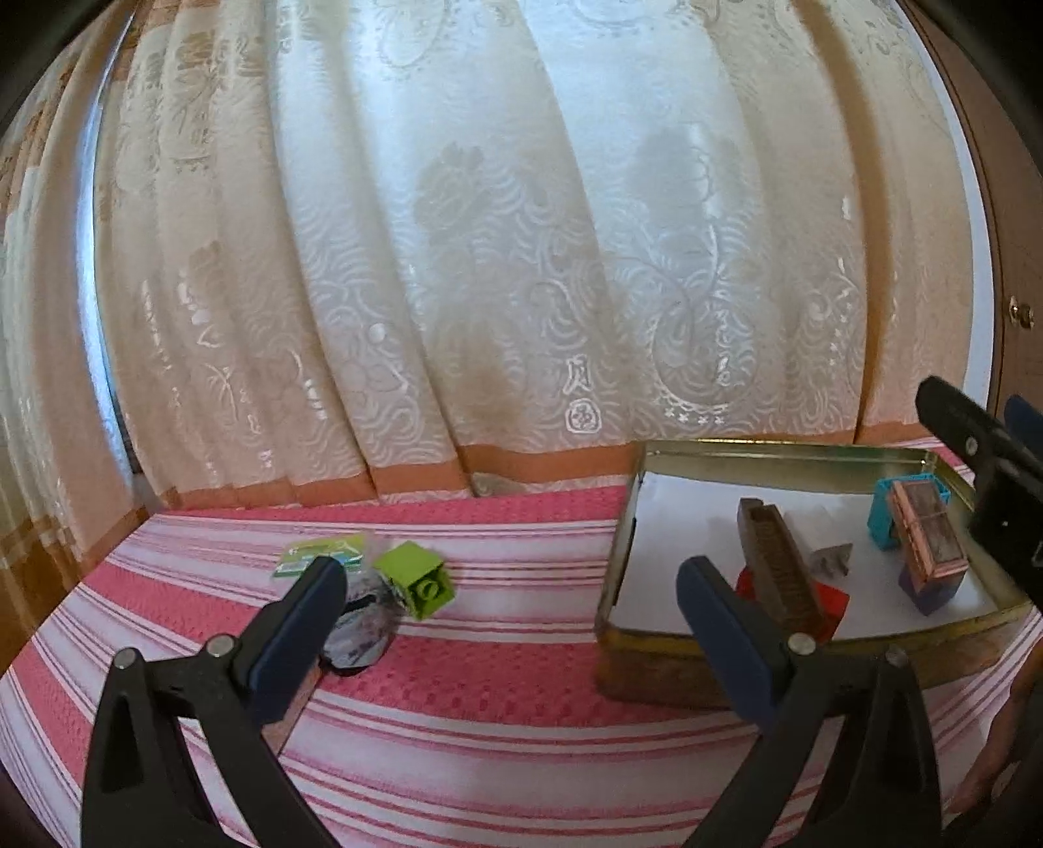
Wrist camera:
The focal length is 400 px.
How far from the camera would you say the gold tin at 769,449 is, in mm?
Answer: 272 mm.
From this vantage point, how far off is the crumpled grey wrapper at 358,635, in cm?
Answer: 18.9 cm.
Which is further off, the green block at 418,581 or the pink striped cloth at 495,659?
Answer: The green block.
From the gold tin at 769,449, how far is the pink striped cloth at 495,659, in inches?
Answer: 10.1 in.
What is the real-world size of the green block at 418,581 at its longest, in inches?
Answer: 1.9 in.
